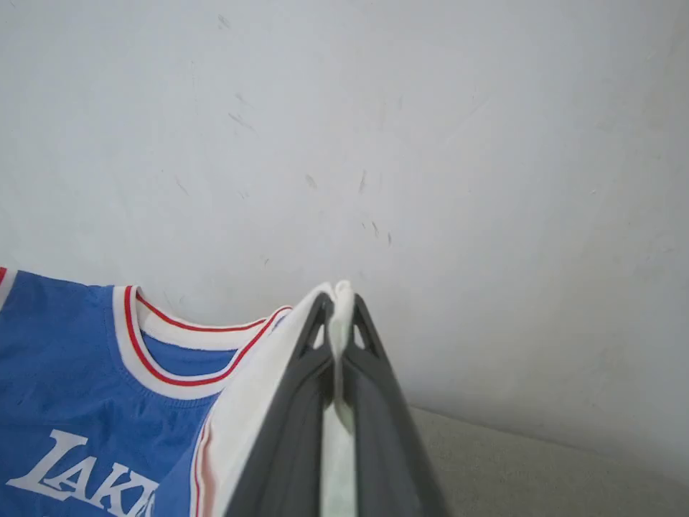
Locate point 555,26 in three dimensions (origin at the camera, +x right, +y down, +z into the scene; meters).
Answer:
(0.151, -0.166, 0.258)

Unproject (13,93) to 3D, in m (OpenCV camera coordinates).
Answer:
(-0.482, -0.241, 0.500)

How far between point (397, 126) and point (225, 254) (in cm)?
30.4

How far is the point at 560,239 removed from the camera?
0.330m

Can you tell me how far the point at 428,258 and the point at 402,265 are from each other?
0.032 metres

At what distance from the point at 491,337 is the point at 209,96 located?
0.420m

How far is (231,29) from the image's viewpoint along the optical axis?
1.119 ft

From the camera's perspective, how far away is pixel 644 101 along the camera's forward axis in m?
0.260

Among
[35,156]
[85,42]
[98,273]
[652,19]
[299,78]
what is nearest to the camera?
[652,19]

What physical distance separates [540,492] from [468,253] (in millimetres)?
263

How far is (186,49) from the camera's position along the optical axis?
368mm

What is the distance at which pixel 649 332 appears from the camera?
343 millimetres

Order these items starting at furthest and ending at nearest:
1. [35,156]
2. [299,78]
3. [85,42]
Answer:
1. [35,156]
2. [85,42]
3. [299,78]

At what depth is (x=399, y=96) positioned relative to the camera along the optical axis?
0.320 metres

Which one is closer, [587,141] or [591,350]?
[587,141]

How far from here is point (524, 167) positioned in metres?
0.312

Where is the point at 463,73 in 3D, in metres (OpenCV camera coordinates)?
(0.096, -0.149, 0.294)

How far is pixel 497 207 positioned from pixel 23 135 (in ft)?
2.285

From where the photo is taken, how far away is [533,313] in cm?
37.9

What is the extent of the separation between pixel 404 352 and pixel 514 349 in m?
0.138

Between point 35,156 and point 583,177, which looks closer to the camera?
point 583,177

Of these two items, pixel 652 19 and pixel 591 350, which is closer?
pixel 652 19

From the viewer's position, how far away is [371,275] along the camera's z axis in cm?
43.1
